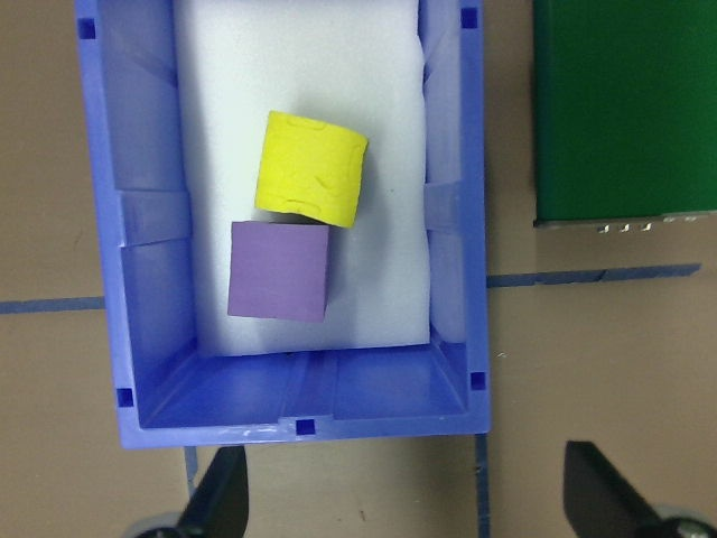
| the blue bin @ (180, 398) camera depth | 31.6 cm. |
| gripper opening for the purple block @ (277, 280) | 5.8 cm. |
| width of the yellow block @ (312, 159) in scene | 5.9 cm. |
